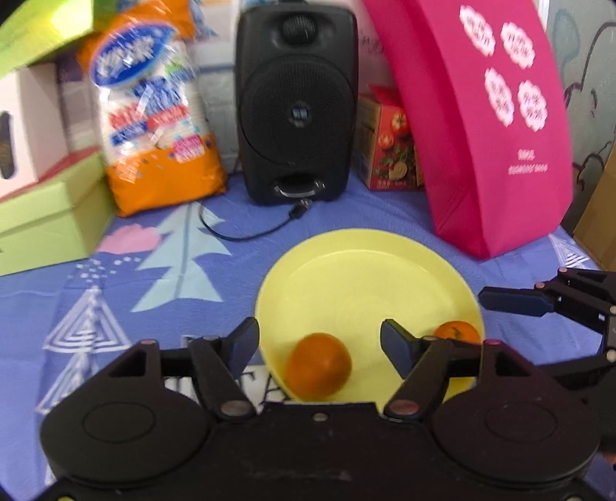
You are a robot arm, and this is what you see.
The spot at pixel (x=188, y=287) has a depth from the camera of 0.233 metres.
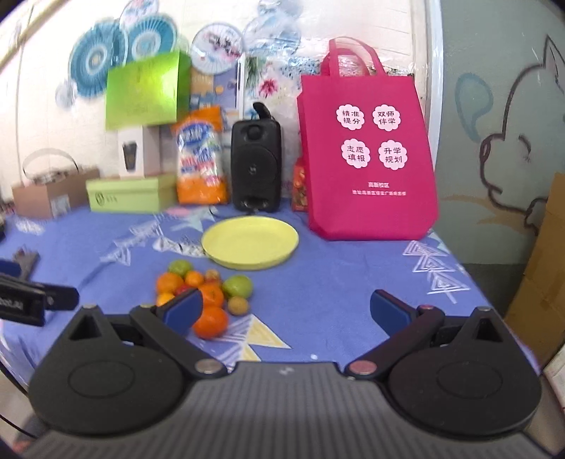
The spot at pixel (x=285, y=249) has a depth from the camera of 0.496 metres.
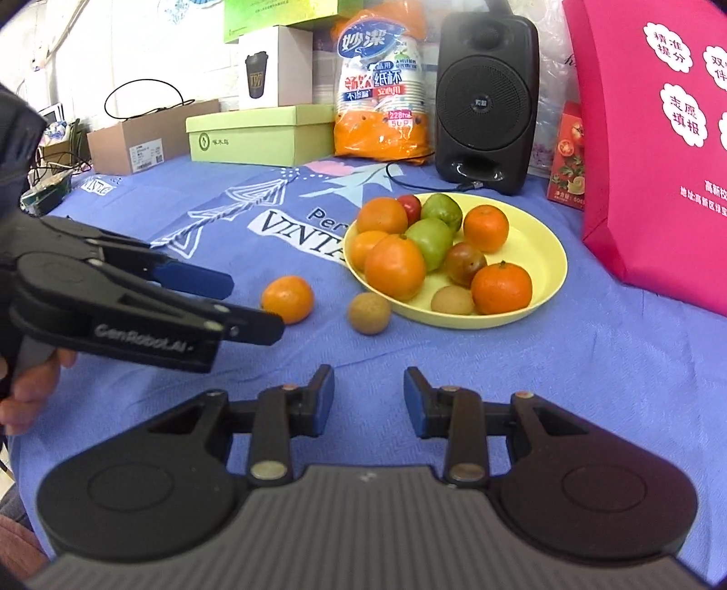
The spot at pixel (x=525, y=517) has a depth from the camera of 0.041 metres.
